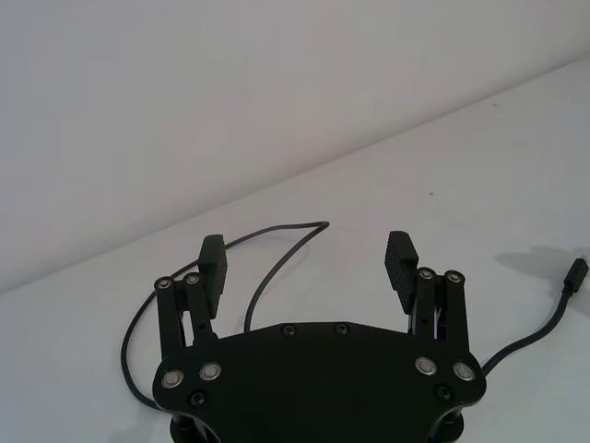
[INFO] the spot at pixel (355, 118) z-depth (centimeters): 62.6
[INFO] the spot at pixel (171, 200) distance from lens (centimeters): 52.9
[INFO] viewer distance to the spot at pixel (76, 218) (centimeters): 47.8
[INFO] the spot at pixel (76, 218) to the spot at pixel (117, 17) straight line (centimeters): 25.4
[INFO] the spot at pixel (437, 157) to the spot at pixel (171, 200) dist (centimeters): 40.5
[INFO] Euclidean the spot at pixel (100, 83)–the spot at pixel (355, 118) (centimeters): 38.9
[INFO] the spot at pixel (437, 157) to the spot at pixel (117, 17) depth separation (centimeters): 14.9
